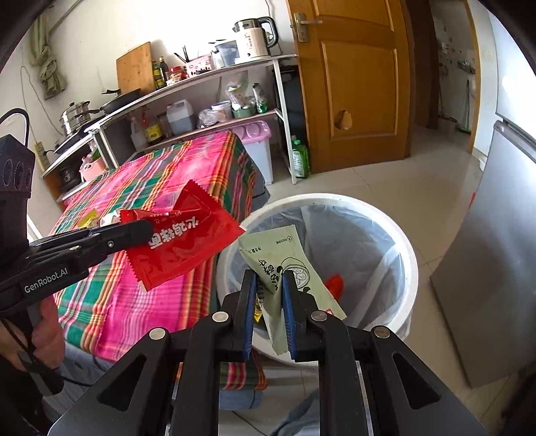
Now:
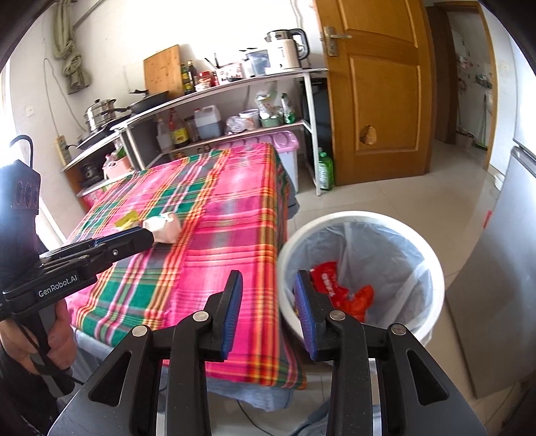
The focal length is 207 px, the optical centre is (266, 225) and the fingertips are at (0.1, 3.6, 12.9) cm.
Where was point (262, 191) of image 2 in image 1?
[211, 179]
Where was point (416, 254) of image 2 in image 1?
[385, 237]
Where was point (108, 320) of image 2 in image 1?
[66, 317]
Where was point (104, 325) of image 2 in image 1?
[62, 322]
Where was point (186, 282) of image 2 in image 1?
[128, 277]
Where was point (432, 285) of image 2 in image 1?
[404, 273]
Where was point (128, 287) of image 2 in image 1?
[84, 284]
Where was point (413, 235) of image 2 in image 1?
[382, 218]
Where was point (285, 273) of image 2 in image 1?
[231, 264]
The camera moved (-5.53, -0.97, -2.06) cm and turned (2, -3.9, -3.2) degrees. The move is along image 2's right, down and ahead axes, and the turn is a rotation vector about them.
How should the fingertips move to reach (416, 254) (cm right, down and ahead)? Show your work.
In image 1: (385, 237)
Lens distortion: too large to triangulate
Depth by eye ≈ 26.0 cm
Right of the camera ≈ 23.6 cm
Down from the camera ≈ 4.4 cm
From the fingertips = (right, down, depth) − fingertips = (23.6, 4.4, 26.0) − (0.1, 3.6, 12.9) = (23.5, 0.8, 13.1) cm
Would the fingertips close on that exact spot? no
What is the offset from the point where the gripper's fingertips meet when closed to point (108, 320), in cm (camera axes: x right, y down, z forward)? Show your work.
In image 1: (66, 317)
Lens distortion: too large to triangulate
Depth by eye ≈ 18.4 cm
Right of the camera ≈ -20.2 cm
Down from the camera ≈ 12.1 cm
From the fingertips = (right, down, depth) − fingertips = (-20.2, 12.1, 18.4) − (0.1, 3.6, 12.9) = (-20.3, 8.5, 5.5) cm
Would the fingertips close on that exact spot? no
